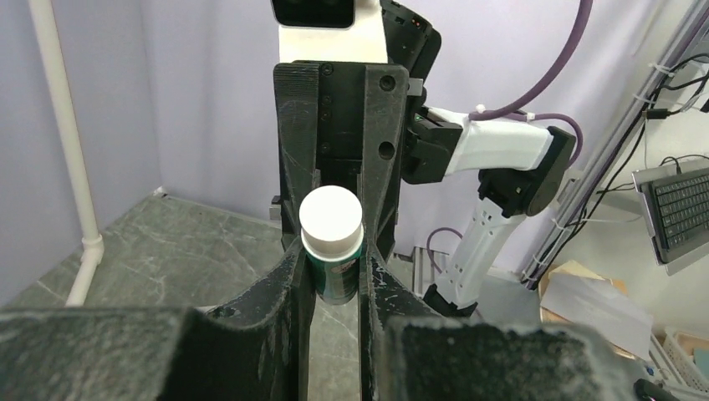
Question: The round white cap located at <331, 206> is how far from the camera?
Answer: Roughly 111 millimetres.

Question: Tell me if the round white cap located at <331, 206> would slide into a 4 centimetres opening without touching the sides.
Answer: yes

